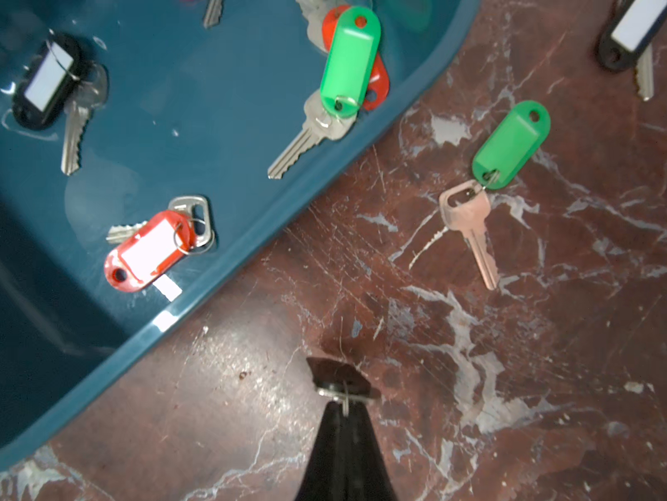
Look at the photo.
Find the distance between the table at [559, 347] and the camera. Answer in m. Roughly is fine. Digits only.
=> 0.14
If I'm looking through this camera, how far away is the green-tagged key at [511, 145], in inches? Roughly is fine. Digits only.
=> 6
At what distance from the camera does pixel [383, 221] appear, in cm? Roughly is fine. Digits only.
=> 14
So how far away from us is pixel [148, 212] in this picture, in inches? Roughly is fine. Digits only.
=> 6
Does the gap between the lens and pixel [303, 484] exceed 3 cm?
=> Yes
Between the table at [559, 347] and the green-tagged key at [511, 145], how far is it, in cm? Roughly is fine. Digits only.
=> 10
